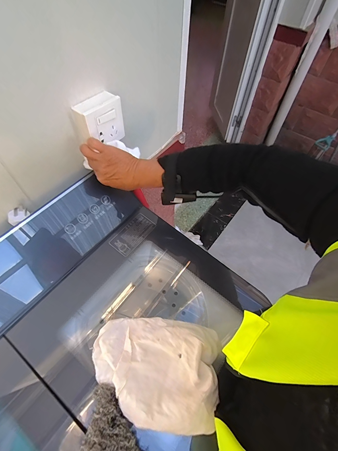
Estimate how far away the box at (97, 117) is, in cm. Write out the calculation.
Opposite edges: (72, 116), (122, 116)
Real span ≈ 10.0 cm
Span in the image = 122 - 72 = 50 px
Focal length ≈ 230 px
Depth = focal length × real span / span in the image = 230 × 10.0 / 50 = 46.0 cm
